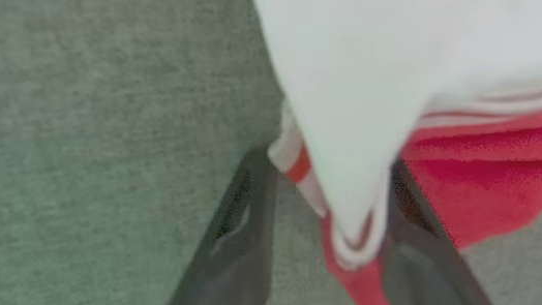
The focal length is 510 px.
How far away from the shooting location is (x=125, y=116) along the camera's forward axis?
9.6 cm

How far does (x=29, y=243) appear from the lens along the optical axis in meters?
0.107

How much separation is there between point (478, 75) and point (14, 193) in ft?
0.292

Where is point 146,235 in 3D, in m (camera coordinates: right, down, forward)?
(-0.025, 0.016, 0.109)

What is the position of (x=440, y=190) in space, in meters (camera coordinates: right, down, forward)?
(0.037, 0.008, 0.109)

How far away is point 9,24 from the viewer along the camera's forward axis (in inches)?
3.42

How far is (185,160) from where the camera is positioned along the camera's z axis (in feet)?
0.335

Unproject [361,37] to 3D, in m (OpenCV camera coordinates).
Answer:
(0.016, -0.020, 0.087)

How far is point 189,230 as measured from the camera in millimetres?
109

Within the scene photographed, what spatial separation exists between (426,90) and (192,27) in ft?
0.143

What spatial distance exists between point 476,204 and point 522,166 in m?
0.013

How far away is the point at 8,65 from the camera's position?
9.0 cm

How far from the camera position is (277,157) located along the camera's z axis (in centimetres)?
10.0

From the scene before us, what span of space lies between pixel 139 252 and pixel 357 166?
4.9 cm

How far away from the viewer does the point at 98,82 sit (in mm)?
93

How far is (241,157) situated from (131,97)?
2.4cm

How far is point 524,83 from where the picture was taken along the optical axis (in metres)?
0.095
